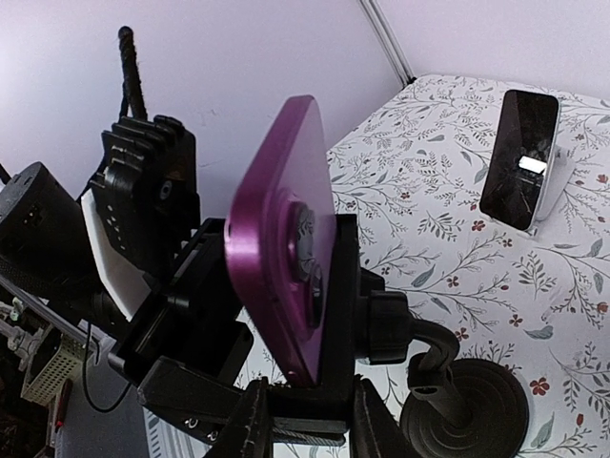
### Which of these is closer to the viewer: the spot at (x=298, y=308) or the spot at (x=132, y=28)? Return JSON.
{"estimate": "spot at (x=298, y=308)"}

### For this image, is the camera closer to the spot at (x=493, y=329) or not, when compared with the spot at (x=454, y=127)? Return JSON.
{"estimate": true}

### Is the spot at (x=329, y=104) more remote from the camera than the spot at (x=438, y=276)? Return JSON.
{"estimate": true}

### depth of the spot at (x=141, y=21)
Measure in cm. Return JSON.
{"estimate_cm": 46.8}

### need distance the spot at (x=132, y=28) to the spot at (x=438, y=276)
Measure in cm. Return JSON.
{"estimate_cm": 64.4}

